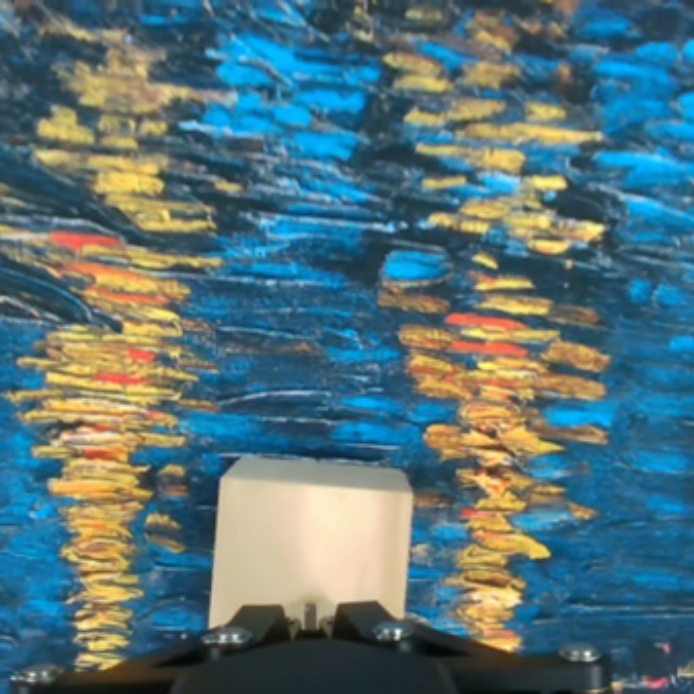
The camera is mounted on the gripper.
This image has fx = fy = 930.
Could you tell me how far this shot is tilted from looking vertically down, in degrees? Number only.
0

